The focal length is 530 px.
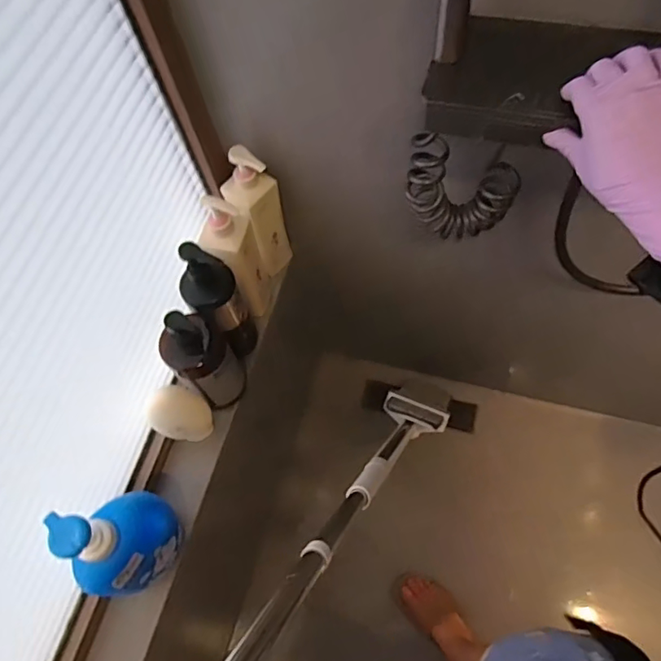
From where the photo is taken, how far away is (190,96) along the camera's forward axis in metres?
0.711

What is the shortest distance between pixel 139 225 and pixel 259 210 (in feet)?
0.690

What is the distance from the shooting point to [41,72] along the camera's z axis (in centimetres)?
49.7

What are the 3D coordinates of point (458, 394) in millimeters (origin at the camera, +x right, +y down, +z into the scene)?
(356, 178, 1475)

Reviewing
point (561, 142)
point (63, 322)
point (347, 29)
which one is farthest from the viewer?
point (347, 29)

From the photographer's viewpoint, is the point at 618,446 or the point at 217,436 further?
the point at 618,446

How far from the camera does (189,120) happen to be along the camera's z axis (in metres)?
0.738

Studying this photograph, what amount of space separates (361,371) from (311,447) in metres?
0.247

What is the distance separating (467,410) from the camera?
1.468 meters

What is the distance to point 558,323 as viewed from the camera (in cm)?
134.4

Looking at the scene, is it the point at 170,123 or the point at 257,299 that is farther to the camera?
the point at 257,299

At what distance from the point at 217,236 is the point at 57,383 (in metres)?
0.303

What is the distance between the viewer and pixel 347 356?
145.9 centimetres

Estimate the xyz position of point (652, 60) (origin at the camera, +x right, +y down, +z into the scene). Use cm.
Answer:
(24.4, -20.4, 40.2)

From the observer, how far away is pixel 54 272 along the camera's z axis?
1.866ft

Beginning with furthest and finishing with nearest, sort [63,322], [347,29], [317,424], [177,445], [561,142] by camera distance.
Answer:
[317,424] > [177,445] > [347,29] > [63,322] > [561,142]

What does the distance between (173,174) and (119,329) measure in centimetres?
23.7

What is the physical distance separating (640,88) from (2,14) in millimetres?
517

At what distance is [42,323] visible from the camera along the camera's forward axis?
57.0cm

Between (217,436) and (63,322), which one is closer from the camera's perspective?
(63,322)

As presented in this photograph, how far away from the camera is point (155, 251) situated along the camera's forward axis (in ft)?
2.502

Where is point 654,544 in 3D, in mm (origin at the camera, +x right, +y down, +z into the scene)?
(843, 556, 1382)

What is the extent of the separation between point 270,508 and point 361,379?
41.3 cm
